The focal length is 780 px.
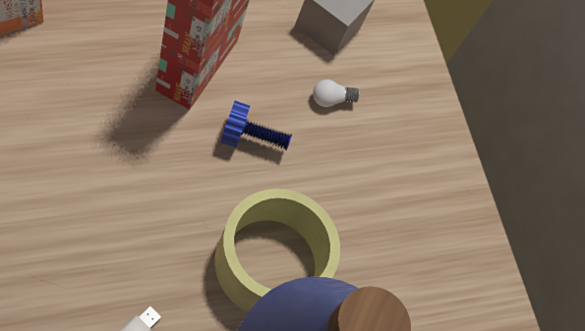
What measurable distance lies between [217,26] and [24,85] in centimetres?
18.4

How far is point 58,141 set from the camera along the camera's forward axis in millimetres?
647

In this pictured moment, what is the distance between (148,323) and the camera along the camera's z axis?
594mm

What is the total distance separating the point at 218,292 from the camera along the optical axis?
62.3 cm

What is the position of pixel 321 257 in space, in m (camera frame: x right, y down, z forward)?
(0.023, 0.075, 0.634)

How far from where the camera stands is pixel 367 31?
2.531ft

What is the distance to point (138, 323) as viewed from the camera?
1.937 ft

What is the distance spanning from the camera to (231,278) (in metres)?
0.59

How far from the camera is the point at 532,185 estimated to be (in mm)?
1264

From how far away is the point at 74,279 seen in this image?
601mm

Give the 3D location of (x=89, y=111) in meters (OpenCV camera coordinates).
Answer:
(-0.174, -0.046, 0.666)

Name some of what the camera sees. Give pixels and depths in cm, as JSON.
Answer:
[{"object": "block", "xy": [334, 10], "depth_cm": 71.2}, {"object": "box", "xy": [206, 5], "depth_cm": 55.8}]
